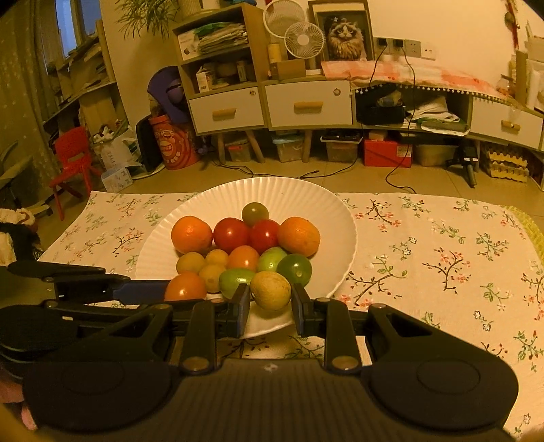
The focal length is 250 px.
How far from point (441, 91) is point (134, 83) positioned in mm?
1803

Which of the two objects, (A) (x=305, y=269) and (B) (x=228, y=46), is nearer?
(A) (x=305, y=269)

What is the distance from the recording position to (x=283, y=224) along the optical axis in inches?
8.42

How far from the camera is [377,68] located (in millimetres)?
799

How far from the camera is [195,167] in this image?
133.8 centimetres

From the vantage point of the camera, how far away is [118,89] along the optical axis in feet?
4.56

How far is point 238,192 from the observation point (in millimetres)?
299

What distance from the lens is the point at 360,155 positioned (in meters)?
1.10

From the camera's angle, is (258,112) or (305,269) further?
(258,112)

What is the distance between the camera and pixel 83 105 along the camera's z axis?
121.7 cm

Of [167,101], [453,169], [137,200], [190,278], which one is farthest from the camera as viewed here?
[167,101]

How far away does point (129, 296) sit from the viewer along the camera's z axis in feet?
0.51

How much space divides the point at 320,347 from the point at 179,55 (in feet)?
4.26

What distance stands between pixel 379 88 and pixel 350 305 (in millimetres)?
945

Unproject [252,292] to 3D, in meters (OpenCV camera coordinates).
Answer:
(-0.010, 0.035, 0.143)

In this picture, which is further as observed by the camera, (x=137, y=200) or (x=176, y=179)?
(x=176, y=179)

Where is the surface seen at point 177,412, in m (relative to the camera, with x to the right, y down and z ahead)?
(-0.018, 0.036, 0.038)

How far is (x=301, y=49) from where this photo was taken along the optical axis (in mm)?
905

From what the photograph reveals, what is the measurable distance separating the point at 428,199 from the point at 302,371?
30.3 centimetres

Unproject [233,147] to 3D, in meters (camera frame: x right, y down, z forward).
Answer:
(-0.184, -0.424, 1.229)

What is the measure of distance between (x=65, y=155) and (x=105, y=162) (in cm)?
33.1

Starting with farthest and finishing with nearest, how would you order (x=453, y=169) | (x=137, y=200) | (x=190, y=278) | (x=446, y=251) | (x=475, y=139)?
1. (x=453, y=169)
2. (x=475, y=139)
3. (x=137, y=200)
4. (x=446, y=251)
5. (x=190, y=278)

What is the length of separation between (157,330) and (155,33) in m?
1.57
